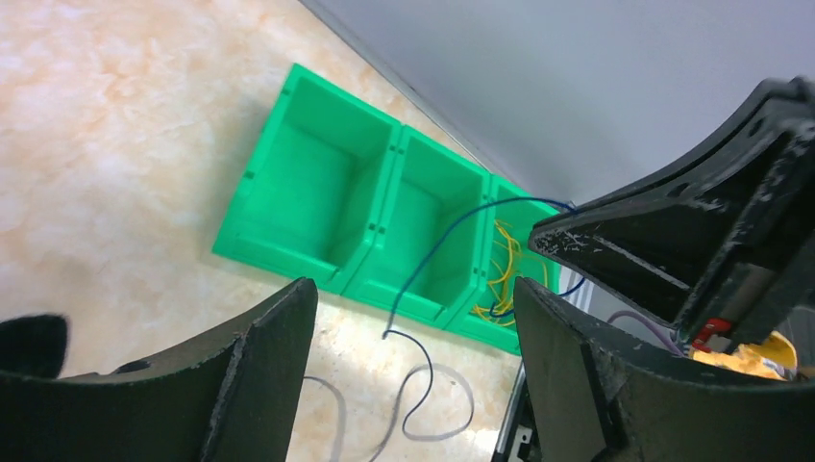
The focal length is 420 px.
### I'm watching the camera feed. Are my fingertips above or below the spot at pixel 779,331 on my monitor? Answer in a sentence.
In the picture, the fingertips are above the spot at pixel 779,331.

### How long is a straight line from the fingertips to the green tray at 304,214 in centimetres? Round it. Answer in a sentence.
The green tray at 304,214 lies roughly 31 cm from the fingertips.

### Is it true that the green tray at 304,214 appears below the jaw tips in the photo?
No.

